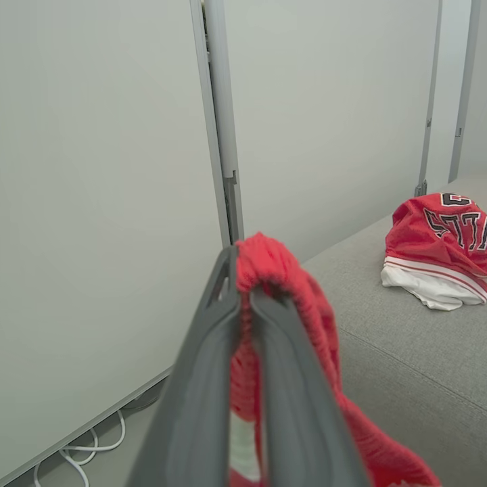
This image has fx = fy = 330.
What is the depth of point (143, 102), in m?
0.607
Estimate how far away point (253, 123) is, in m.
0.786
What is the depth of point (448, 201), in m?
0.510
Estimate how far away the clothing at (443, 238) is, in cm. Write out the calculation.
Actual size ~ 18.3 cm
Edge pixels: (434, 309), (450, 193)
Apparent size = sqrt((450 - 434)**2 + (309 - 193)**2) = 117 px
Depth = focal length * actual size / apparent size = 330 * 18.3 / 117 = 51.6 cm
